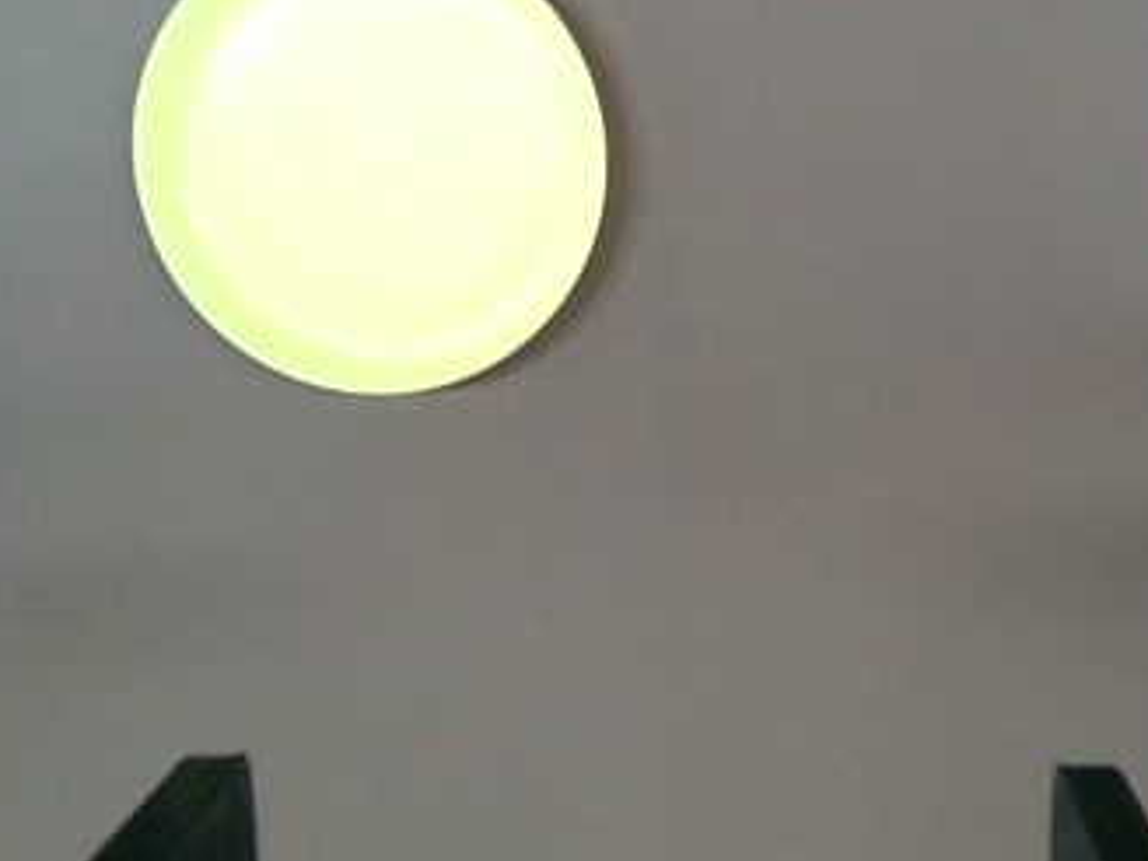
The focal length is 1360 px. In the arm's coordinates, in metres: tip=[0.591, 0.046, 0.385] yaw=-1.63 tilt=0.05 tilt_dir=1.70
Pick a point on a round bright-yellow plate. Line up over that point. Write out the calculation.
Round bright-yellow plate: pixel (372, 145)
Going straight down, the gripper lands at: (767, 340)
Error right in the image ~ -0.153 m
Error up in the image ~ 0.078 m
Image right, in the arm's axes = (cos(yaw), sin(yaw)) = (cos(-1.63), sin(-1.63)) = (-0.059, -0.998)
Image up, in the arm's axes = (-sin(yaw), cos(yaw)) = (0.998, -0.059)
Move = error right * image right + error up * image up = -0.153 * (-0.059, -0.998) + 0.078 * (0.998, -0.059) = (0.087, 0.148) m
New position = tip + move = (0.591, 0.046) + (0.087, 0.148) = (0.678, 0.194) m
Length of the move = sqrt(0.087**2 + 0.148**2) = 0.172 m
Lined up before the move (within 0.02 m)? 0.172 >= 0.02, so no
